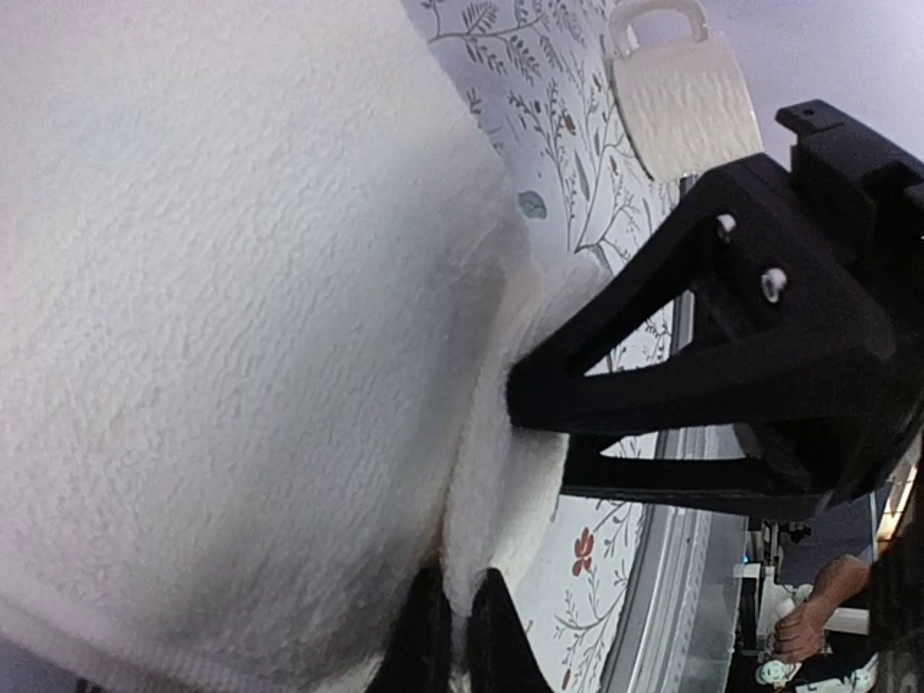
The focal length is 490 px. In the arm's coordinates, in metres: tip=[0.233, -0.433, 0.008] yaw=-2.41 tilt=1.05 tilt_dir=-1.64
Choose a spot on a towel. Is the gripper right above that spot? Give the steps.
Towel: at (275, 295)
Spot straight below the gripper: (446, 585)
Error right in the picture ≈ -0.043 m
Error up in the picture ≈ 0.054 m
Picture right, in the arm's axes = (cos(yaw), sin(yaw)) = (cos(-2.41), sin(-2.41)) = (-0.744, -0.668)
Picture up, in the arm's axes = (-sin(yaw), cos(yaw)) = (0.668, -0.744)
Move = error right × picture right + error up × picture up = -0.043 × (-0.744, -0.668) + 0.054 × (0.668, -0.744) = (0.068, -0.011) m
Goal = tip + move = (0.233, -0.433) + (0.068, -0.011) = (0.301, -0.444) m
Distance to move = √(0.068² + (-0.011)²) = 0.069 m
Lined up (within 0.02 m)? 0.069 ≥ 0.02, so no
